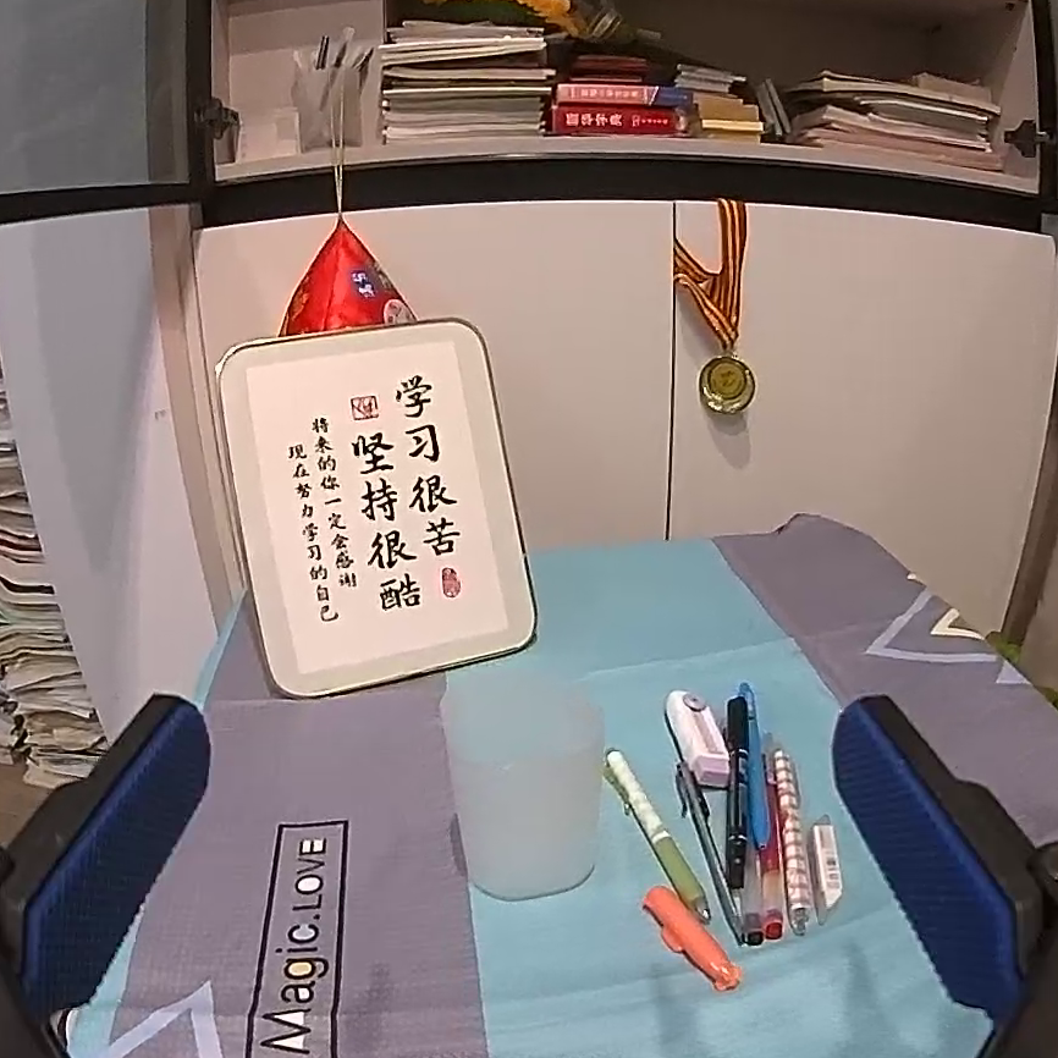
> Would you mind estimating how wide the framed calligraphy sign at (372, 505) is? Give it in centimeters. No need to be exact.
About 19 centimeters across.
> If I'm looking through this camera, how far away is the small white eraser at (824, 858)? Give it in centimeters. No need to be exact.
I'd say 32 centimeters.
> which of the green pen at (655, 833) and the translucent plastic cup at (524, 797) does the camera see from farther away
Looks like the green pen.
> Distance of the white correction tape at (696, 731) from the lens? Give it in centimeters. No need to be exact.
I'd estimate 41 centimeters.
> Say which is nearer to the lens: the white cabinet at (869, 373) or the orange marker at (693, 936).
It looks like the orange marker is nearer.
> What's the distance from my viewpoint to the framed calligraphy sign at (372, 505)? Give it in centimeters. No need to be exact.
Depth: 50 centimeters.
